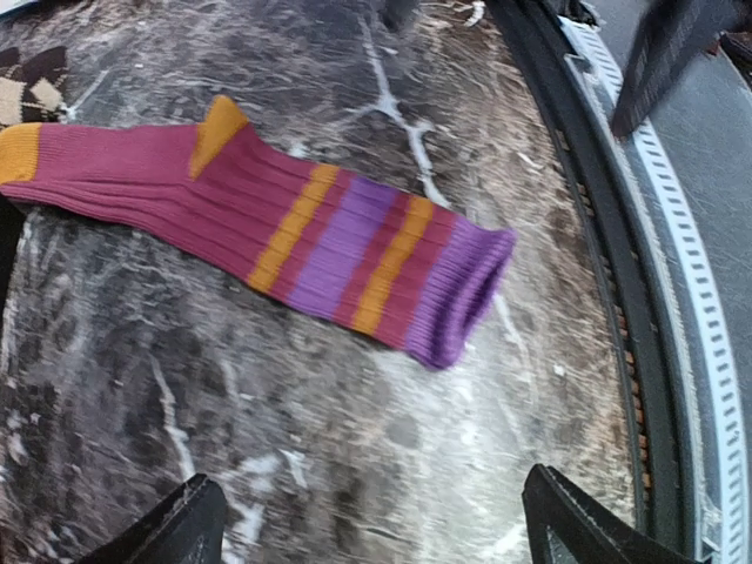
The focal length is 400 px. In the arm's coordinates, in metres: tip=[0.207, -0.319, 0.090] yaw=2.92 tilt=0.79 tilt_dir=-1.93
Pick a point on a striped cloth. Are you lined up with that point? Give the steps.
Striped cloth: at (358, 253)
Going straight down, the gripper lands at: (350, 468)
Gap right in the picture ≈ 0.003 m
Gap up in the picture ≈ 0.099 m
Picture right, in the arm's axes = (cos(yaw), sin(yaw)) = (cos(2.92), sin(2.92)) = (-0.976, 0.220)
Picture up, in the arm's axes = (-sin(yaw), cos(yaw)) = (-0.220, -0.976)
Move = gap right * picture right + gap up * picture up = 0.003 * (-0.976, 0.220) + 0.099 * (-0.220, -0.976) = (-0.025, -0.096) m
New position = tip + move = (0.207, -0.319) + (-0.025, -0.096) = (0.182, -0.415) m
Distance to move = sqrt((-0.025)^2 + (-0.096)^2) = 0.099 m
Lined up (within 0.02 m)? 0.099 >= 0.02, so no
